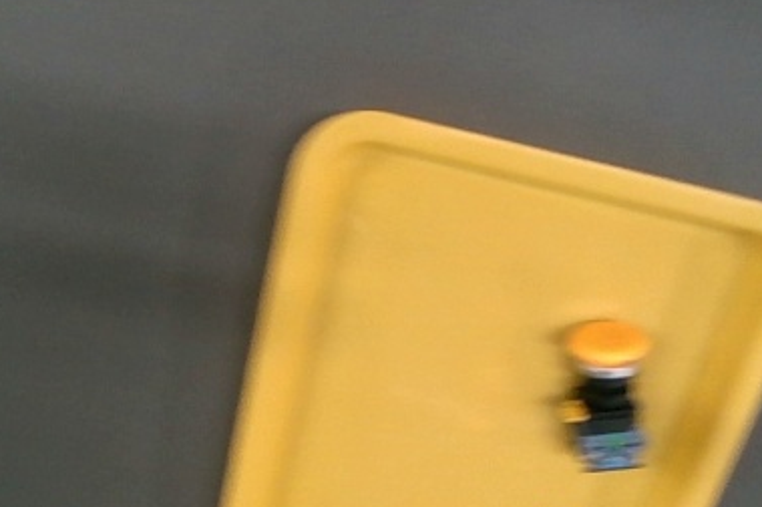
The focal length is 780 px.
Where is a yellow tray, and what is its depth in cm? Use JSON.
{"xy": [401, 459], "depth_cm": 46.0}
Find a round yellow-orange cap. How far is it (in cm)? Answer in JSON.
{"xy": [614, 345], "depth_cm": 40.4}
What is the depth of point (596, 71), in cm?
38.5
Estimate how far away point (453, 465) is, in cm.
46.0
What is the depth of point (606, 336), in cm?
41.0
